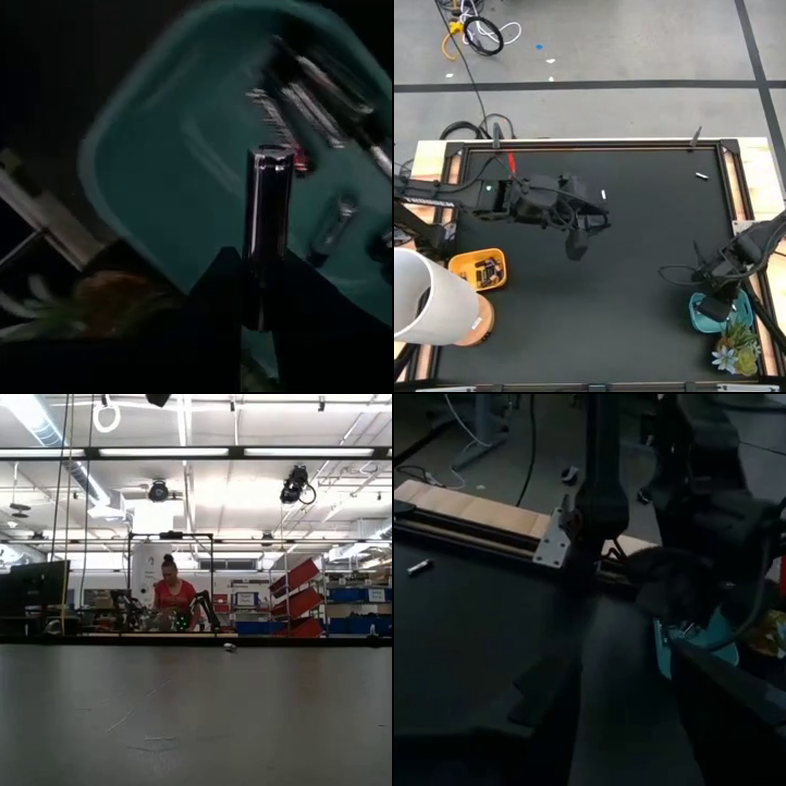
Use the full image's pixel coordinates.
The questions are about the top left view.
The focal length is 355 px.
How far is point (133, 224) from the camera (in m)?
0.14
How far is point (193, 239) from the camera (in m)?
0.16
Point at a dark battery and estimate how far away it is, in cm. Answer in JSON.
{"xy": [267, 207], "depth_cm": 7.8}
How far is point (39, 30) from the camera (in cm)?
17.8
